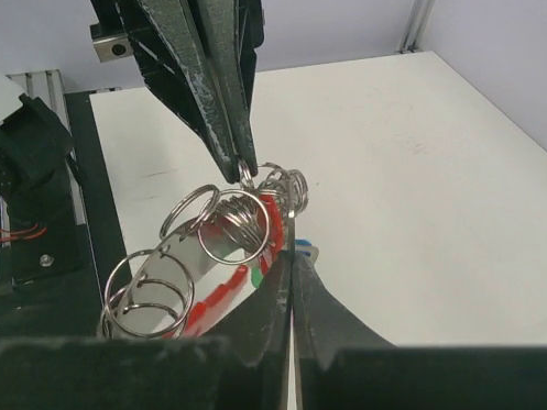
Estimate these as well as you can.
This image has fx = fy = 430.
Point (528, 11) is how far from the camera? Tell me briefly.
It's roughly 0.693 m from the lens.
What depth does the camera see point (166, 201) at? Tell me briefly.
Somewhere near 0.568 m.
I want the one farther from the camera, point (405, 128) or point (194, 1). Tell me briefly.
Point (405, 128) is deeper.
